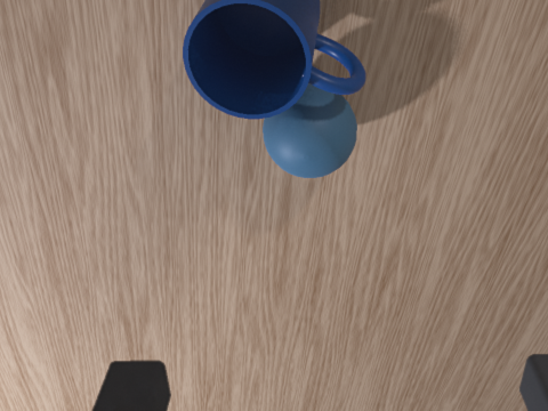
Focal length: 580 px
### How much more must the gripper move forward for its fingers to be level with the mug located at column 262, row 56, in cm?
32.5

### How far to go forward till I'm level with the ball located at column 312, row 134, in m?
0.270

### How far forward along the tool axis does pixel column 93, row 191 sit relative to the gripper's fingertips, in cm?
36.2

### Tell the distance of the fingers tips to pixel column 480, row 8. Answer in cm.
33.3

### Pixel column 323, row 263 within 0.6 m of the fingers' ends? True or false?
True

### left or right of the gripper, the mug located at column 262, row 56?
left

